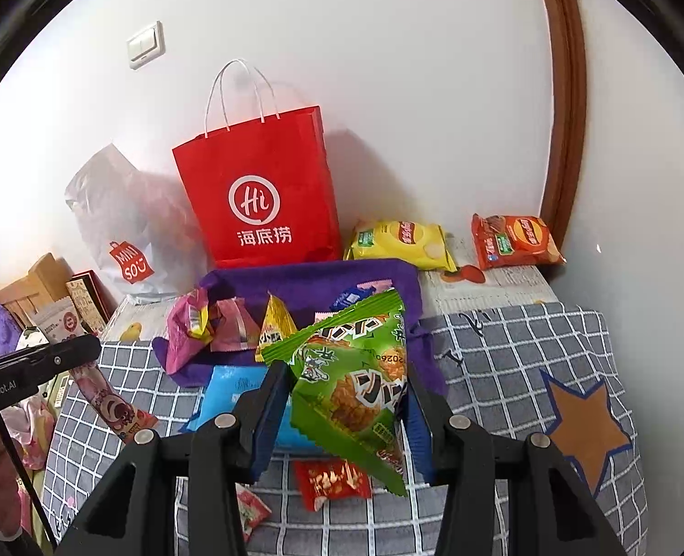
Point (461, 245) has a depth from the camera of 53 cm.
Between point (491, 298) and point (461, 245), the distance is 16 cm.
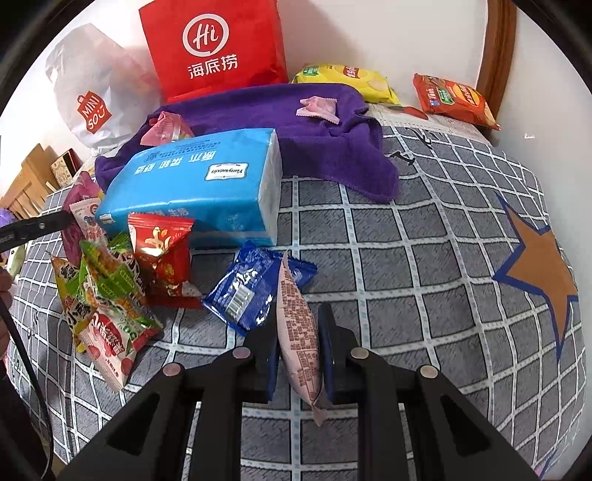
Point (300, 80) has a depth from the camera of 30 cm.
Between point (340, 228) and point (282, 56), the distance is 35 cm.
